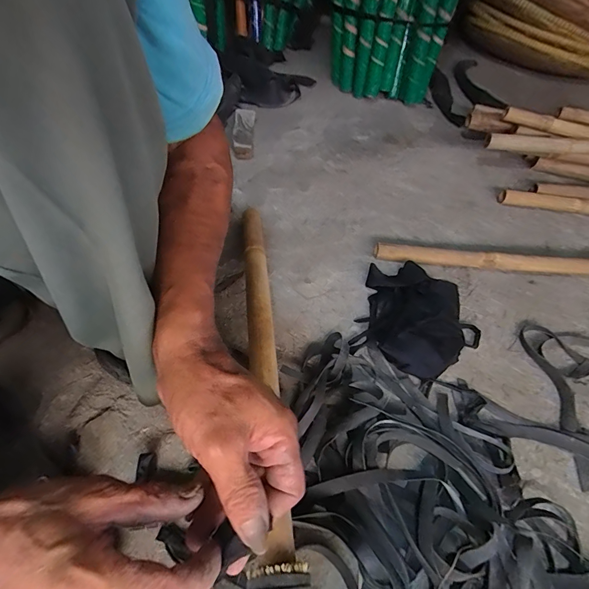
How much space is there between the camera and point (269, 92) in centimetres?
96.3

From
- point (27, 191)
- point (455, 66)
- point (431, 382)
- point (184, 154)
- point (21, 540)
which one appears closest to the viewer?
point (27, 191)

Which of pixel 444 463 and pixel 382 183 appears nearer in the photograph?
pixel 444 463

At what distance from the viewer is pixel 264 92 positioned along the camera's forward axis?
969 mm

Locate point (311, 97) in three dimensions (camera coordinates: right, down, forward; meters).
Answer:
(0.053, -0.600, 1.076)

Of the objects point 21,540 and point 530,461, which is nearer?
point 21,540

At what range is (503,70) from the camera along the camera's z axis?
1.340 metres

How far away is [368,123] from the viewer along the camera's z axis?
0.989 meters

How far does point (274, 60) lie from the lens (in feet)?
3.957

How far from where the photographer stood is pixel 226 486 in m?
0.208

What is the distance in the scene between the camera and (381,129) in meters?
0.948

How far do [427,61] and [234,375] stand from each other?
3.642ft

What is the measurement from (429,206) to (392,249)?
21.4 cm

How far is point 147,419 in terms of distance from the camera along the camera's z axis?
1.474 ft

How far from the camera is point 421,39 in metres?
0.946

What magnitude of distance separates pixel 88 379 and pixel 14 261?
0.302m

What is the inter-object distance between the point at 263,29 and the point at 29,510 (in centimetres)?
143.7

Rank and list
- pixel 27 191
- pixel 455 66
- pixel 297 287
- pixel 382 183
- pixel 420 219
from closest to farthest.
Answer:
pixel 27 191
pixel 297 287
pixel 420 219
pixel 382 183
pixel 455 66

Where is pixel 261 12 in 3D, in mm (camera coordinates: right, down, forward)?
(-112, -948, 1186)

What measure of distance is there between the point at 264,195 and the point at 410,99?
0.625m

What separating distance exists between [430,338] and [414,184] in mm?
437

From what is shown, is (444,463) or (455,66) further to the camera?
(455,66)

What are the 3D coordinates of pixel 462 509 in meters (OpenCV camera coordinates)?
(0.188, 0.241, 0.395)
